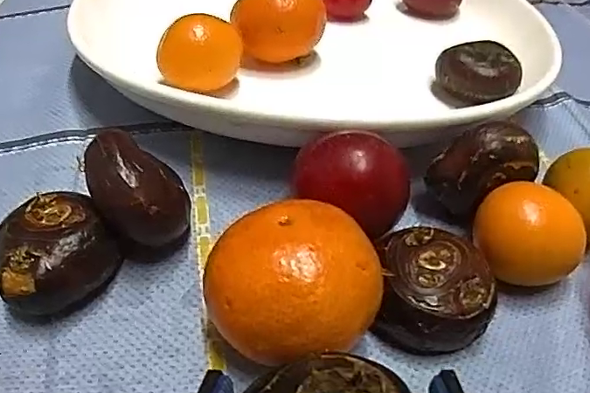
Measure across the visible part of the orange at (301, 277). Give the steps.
Physical size: about 4.6 cm
Edges: (205, 299), (378, 260)
Apparent size = sqrt((378 - 205)^2 + (299 - 260)^2) = 177 px
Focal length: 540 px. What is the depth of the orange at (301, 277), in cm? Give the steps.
Depth = focal length * physical size / apparent size = 540 * 4.6 / 177 = 14.0 cm
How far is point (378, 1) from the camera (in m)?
0.322
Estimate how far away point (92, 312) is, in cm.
15.6
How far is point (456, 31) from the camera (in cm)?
30.4
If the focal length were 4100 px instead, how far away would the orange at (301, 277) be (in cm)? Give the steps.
Depth = focal length * physical size / apparent size = 4100 * 4.6 / 177 = 106.6 cm
